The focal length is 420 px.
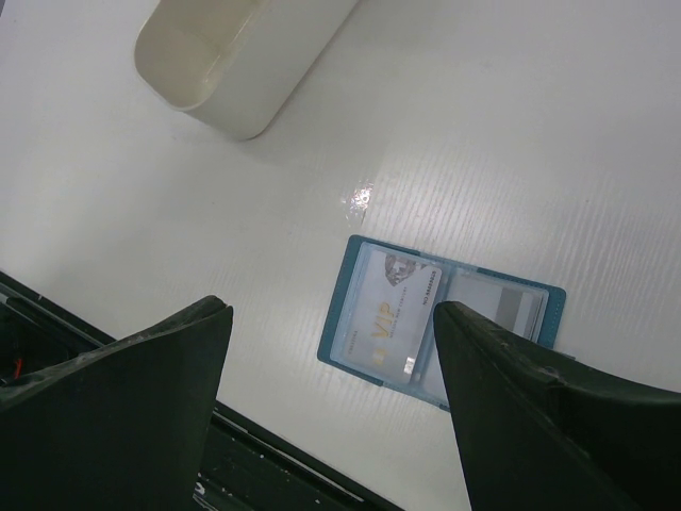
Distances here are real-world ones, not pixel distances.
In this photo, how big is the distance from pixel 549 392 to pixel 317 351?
27.5 cm

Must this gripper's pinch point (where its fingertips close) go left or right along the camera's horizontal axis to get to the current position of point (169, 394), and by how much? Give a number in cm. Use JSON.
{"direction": "left", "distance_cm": 3.6}

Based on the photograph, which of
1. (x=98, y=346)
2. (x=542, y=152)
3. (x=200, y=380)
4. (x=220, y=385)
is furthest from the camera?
(x=98, y=346)

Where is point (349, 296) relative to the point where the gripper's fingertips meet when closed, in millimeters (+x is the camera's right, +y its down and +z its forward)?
(12, 15, 175)

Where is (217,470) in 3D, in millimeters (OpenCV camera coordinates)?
(-103, 187, 356)

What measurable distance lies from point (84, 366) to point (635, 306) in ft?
0.965

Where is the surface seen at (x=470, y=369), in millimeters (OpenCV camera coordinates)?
(34, 30, 107)

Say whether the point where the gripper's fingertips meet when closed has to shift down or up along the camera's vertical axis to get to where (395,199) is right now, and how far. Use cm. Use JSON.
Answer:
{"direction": "up", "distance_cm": 5.9}

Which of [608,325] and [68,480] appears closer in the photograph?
[68,480]

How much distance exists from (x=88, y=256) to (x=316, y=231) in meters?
0.267

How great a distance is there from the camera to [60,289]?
1.486 feet

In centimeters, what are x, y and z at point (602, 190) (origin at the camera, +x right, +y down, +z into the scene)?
(17.3, -4.1, 27.0)

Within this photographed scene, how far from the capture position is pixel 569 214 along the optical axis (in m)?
0.276

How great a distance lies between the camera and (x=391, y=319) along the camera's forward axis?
0.303 m

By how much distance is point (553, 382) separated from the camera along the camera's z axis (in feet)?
0.231

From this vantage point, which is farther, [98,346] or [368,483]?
[98,346]

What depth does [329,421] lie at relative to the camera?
324mm

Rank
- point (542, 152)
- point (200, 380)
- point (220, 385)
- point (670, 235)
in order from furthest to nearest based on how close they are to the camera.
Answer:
point (220, 385) → point (542, 152) → point (670, 235) → point (200, 380)

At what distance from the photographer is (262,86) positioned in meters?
0.328

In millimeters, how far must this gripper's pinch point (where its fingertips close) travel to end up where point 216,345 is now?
42

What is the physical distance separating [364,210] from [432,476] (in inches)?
7.88

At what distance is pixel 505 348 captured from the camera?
92 mm

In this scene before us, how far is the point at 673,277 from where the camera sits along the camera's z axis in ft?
0.826

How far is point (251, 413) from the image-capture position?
34.9 cm

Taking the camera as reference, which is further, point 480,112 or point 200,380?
point 480,112

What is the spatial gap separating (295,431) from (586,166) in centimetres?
28.9

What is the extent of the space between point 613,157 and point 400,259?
6.07 inches
